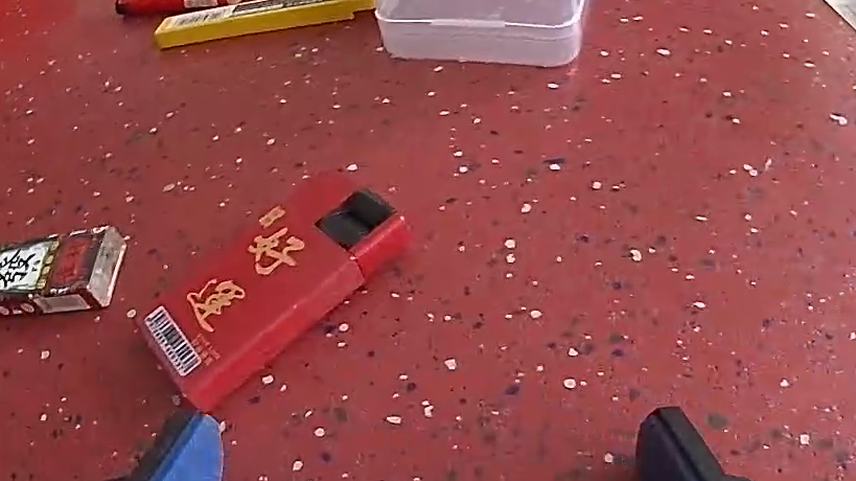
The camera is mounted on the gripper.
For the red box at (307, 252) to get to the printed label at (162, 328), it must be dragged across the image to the left.
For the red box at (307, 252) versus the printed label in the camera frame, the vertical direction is up.
